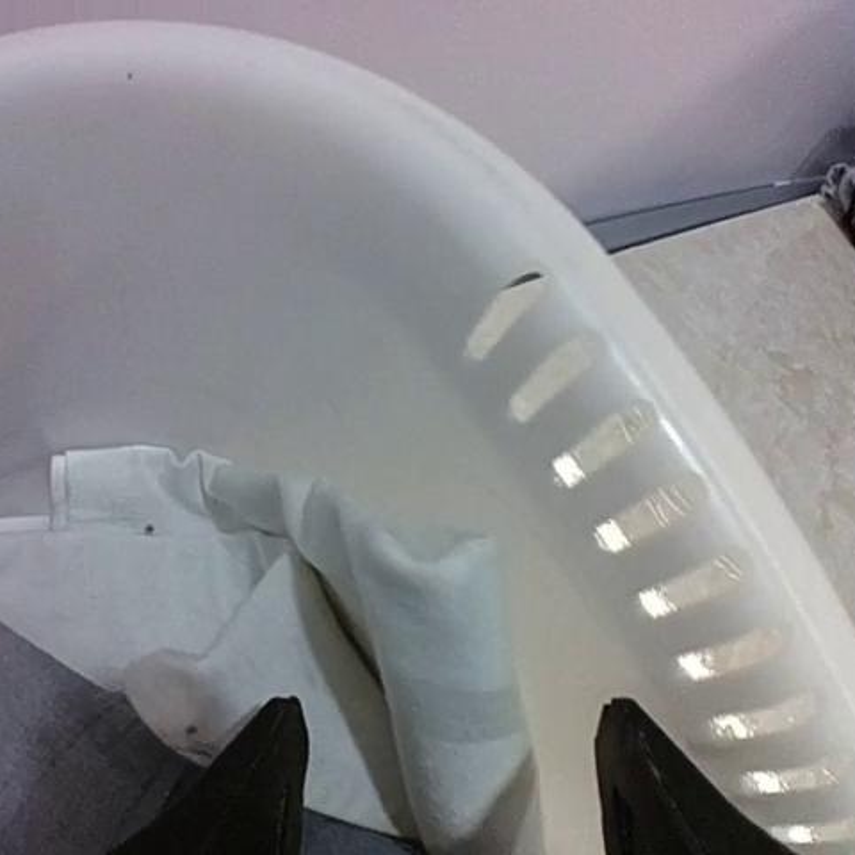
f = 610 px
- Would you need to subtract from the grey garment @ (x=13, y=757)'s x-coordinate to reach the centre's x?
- no
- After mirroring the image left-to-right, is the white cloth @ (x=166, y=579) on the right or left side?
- right
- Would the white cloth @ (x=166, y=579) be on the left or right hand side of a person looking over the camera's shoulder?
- left
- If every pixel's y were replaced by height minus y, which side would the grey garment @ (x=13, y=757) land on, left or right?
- left
